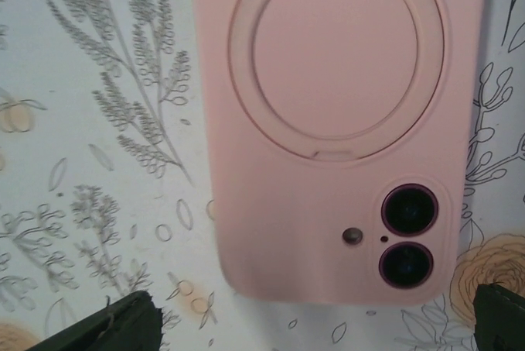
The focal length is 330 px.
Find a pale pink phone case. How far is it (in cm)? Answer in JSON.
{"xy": [338, 77], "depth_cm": 9.2}
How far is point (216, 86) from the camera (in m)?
0.097
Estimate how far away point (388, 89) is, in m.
0.090
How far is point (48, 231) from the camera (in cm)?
12.3
